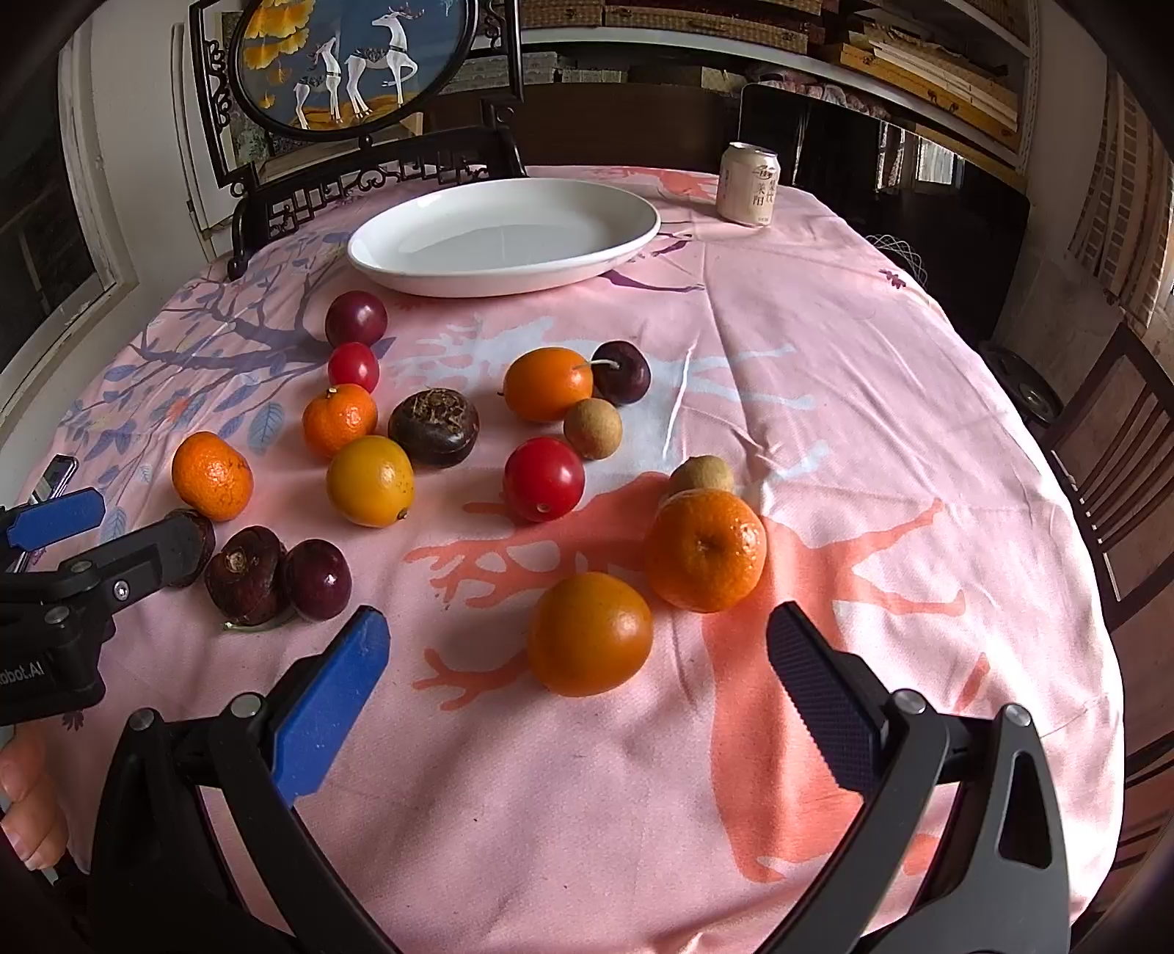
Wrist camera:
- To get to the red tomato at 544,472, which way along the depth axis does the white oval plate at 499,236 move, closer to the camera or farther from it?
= closer
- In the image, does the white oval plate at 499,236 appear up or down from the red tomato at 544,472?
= up
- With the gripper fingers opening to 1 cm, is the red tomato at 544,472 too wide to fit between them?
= yes
